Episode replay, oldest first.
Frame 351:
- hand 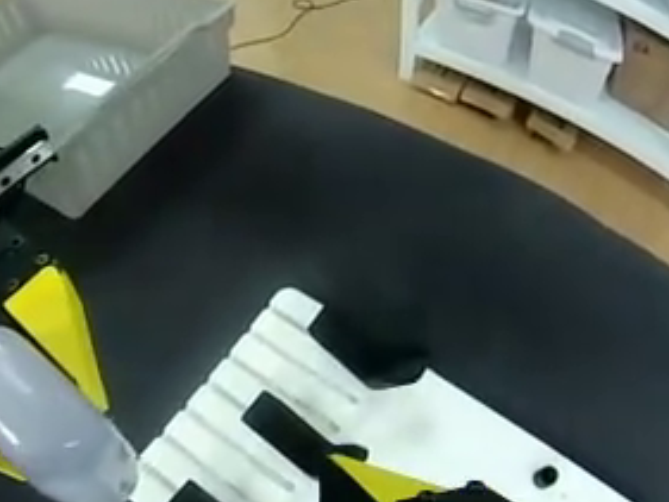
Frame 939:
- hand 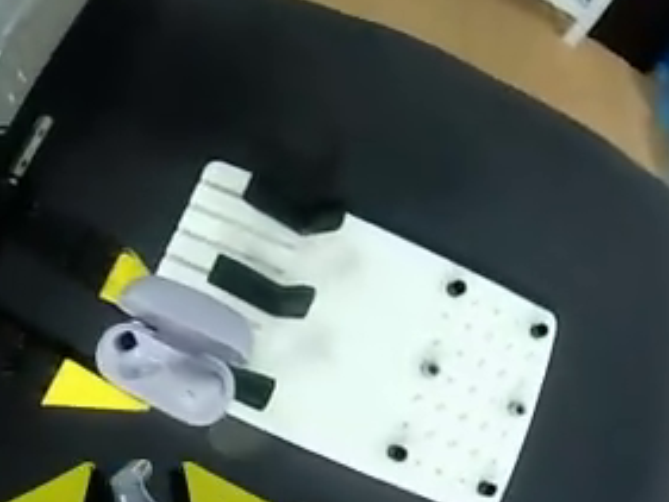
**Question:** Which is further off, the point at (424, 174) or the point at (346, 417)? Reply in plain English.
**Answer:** Measured from the camera, the farther of the point at (424, 174) and the point at (346, 417) is the point at (424, 174).

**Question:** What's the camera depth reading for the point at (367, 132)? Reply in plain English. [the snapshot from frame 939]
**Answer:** Looking through the camera, the point at (367, 132) is about 390 mm away.

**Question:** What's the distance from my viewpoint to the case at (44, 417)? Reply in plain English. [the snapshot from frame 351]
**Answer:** The case at (44, 417) sits 84 mm from the camera.

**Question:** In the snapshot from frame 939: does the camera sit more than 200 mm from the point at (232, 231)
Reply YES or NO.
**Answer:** YES

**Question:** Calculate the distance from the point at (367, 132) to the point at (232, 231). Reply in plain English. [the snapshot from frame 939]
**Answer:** The estimated distance from the point at (232, 231) to the point at (367, 132) is 137 mm.

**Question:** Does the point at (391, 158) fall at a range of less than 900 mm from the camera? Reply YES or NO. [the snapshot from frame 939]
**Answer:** YES

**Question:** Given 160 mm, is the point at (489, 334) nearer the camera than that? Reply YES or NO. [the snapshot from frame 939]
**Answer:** NO

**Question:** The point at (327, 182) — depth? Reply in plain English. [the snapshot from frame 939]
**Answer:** The scene depth at the point at (327, 182) is 371 mm.

